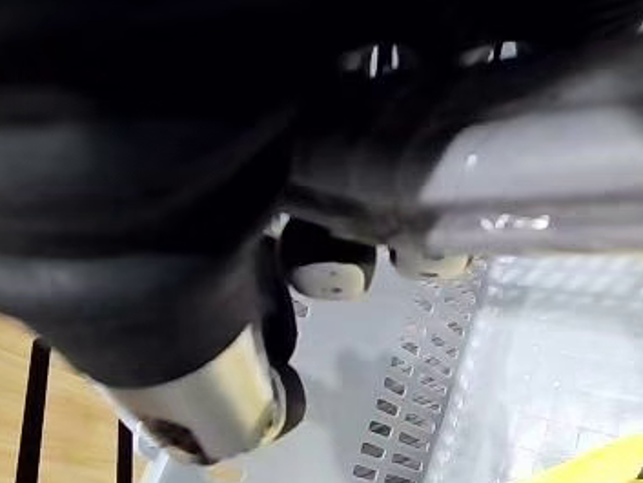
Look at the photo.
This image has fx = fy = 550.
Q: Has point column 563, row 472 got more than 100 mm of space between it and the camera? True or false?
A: true
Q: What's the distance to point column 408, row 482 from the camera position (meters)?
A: 0.322
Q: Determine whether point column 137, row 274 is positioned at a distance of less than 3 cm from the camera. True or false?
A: false
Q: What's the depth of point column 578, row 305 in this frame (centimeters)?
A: 32.6
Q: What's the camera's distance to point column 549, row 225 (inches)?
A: 2.2
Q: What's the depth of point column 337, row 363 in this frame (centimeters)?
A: 27.9
